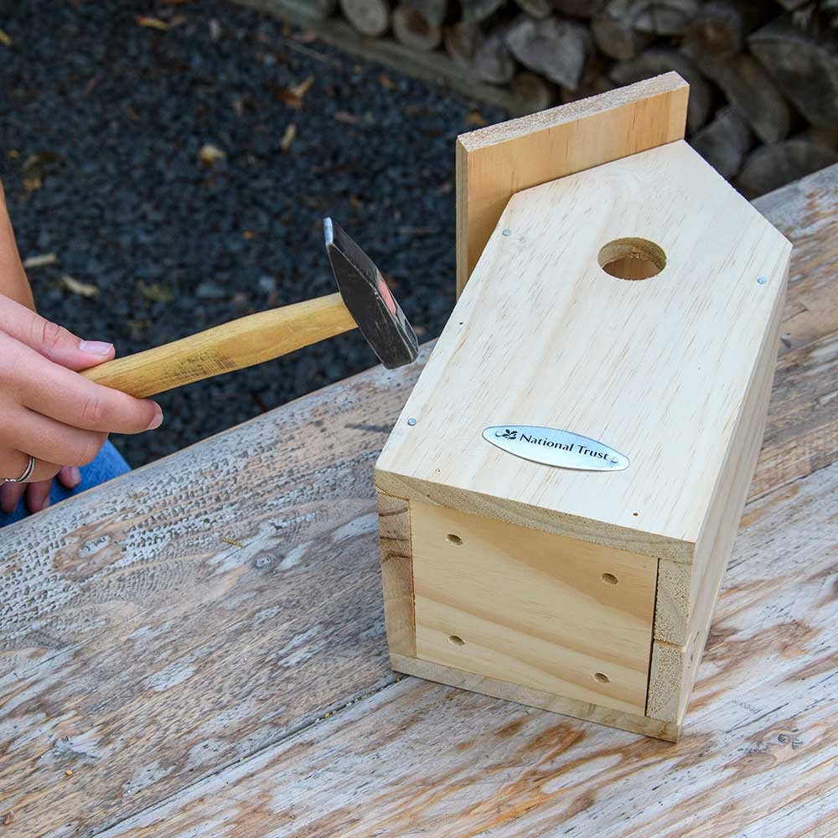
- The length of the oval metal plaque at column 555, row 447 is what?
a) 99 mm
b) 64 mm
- b
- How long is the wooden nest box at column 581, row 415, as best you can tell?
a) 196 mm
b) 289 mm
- b
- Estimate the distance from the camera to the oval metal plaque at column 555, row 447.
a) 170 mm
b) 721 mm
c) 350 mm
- b
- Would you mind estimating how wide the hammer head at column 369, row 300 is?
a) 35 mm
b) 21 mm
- b
